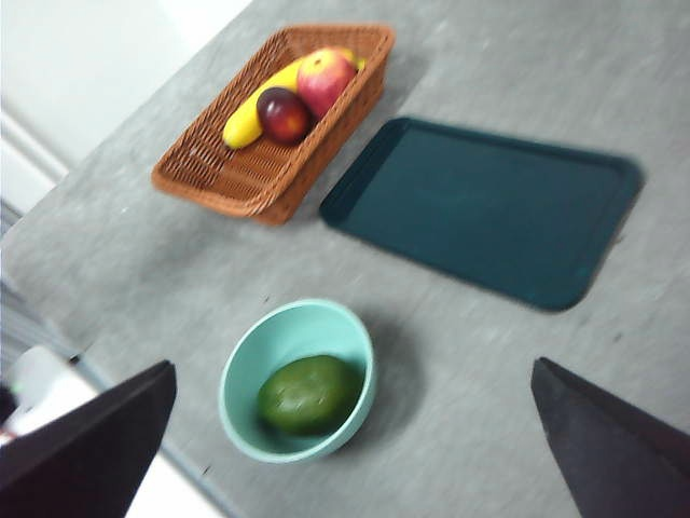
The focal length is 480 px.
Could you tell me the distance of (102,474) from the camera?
93mm

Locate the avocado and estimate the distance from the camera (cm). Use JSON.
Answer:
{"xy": [309, 394], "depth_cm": 34.9}

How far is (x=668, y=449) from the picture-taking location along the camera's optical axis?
0.079 metres

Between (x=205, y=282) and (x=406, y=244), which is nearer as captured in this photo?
(x=406, y=244)

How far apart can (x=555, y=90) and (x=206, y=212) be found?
409 millimetres

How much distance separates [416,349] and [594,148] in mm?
247

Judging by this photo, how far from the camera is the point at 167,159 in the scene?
567 mm

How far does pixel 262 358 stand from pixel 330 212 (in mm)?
176

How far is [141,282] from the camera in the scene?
54.9 centimetres

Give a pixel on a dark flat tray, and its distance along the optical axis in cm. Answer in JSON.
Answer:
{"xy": [485, 206], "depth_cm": 44.3}

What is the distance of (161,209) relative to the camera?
615 mm

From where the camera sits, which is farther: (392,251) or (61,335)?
(61,335)

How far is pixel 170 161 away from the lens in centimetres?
57.0

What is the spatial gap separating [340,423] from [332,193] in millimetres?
249

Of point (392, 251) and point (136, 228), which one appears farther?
point (136, 228)

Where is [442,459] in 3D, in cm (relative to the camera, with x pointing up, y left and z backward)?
(-14.0, -6.2, -33.8)

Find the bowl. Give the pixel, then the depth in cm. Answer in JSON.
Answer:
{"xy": [283, 336], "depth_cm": 40.1}

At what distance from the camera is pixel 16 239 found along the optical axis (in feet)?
2.274

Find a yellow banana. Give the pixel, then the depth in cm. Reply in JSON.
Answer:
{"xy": [244, 126], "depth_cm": 58.4}

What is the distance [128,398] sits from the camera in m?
0.101

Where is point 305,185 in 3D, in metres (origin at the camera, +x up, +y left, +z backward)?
(0.079, 0.052, -0.526)
